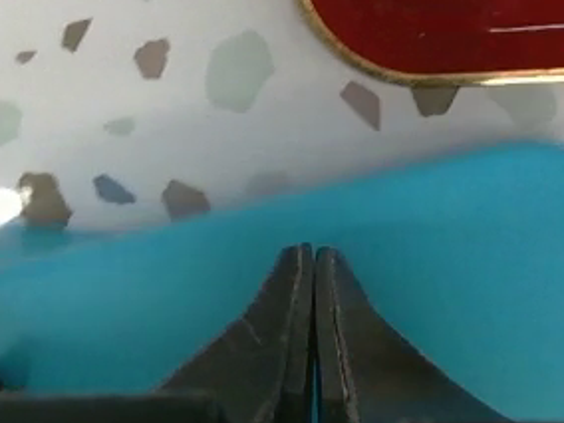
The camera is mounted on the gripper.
Q: What is the distance between pixel x=100, y=88 and pixel x=134, y=181, measured point to point, in cm? Tell me briefly.
A: Looks like 2.6 cm.
Q: What is the distance between pixel x=541, y=56 and pixel x=503, y=165, measured point to point, in cm? Tell me briefly.
A: Looks like 3.6 cm.
Q: What is the distance between pixel x=547, y=362 and pixel x=132, y=300, measured point to point, in cm? Tell me briefly.
A: Looks like 8.2 cm.
Q: So how far away from us is pixel x=134, y=181 in this picture, in cm? Tell me briefly.
A: Around 20.9 cm.
Q: what is distance of pixel x=547, y=362 to the camera
Answer in cm. Tell me briefly.
A: Roughly 15.1 cm.
Q: Estimate the distance between the camera and pixel x=132, y=300. Answer in cm. Answer in a sentence.
A: It's roughly 15.8 cm from the lens.
